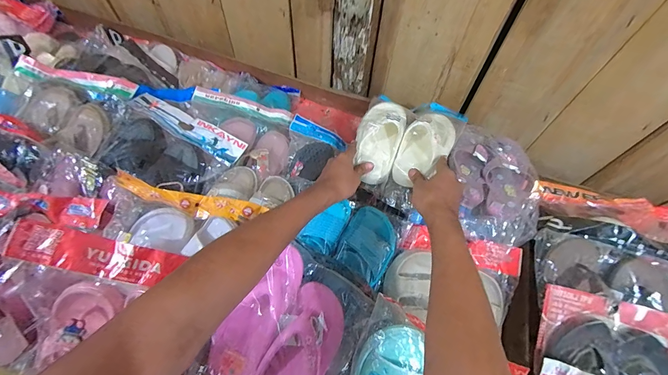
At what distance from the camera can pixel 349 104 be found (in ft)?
2.660

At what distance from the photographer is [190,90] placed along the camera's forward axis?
722 mm

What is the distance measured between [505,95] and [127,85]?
33.37 inches

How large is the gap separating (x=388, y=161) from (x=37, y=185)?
63.8 cm

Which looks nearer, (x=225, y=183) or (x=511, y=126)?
(x=225, y=183)

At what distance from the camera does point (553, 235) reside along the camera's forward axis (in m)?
0.576

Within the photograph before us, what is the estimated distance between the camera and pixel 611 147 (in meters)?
0.760

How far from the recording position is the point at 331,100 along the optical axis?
0.804m

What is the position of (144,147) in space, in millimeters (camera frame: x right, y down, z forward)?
(-364, -76, 595)

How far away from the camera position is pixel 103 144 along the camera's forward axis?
61.2 centimetres

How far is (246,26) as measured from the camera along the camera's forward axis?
2.671 ft

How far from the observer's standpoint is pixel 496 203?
579 mm

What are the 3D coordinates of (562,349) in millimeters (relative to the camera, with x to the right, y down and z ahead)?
(367, 259, 490)

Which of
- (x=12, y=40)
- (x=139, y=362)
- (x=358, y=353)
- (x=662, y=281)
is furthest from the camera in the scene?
(x=12, y=40)

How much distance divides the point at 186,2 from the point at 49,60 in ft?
1.182

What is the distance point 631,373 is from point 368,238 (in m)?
0.443

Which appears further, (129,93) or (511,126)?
(511,126)

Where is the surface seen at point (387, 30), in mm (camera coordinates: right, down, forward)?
(122, -359, 697)

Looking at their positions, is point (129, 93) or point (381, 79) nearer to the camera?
point (129, 93)

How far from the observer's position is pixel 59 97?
2.081 feet

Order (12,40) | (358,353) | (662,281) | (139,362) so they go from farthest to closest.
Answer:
(12,40)
(662,281)
(358,353)
(139,362)

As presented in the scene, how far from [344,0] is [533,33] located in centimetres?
37.8

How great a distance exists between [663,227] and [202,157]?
1000 millimetres
